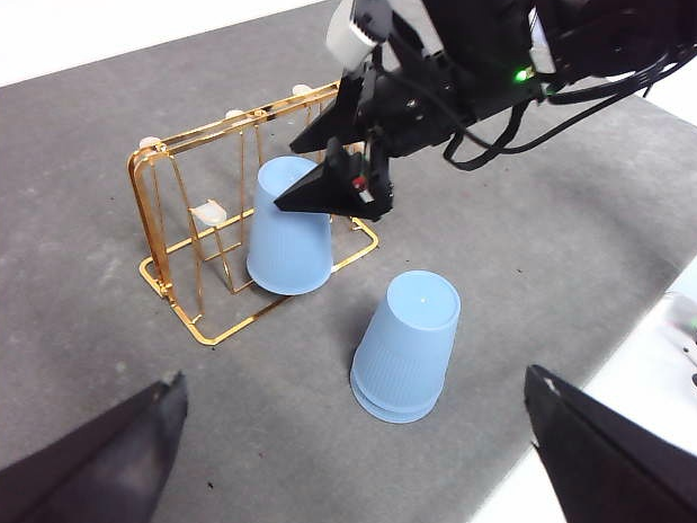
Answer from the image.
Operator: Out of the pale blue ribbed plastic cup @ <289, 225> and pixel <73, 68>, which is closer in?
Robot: pale blue ribbed plastic cup @ <289, 225>
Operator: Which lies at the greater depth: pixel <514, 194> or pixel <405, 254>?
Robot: pixel <514, 194>
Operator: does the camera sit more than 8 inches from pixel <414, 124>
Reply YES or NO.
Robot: YES
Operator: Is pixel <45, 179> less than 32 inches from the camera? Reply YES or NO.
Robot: YES
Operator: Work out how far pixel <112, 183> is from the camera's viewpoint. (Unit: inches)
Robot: 24.2
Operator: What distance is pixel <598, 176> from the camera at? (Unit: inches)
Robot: 28.8
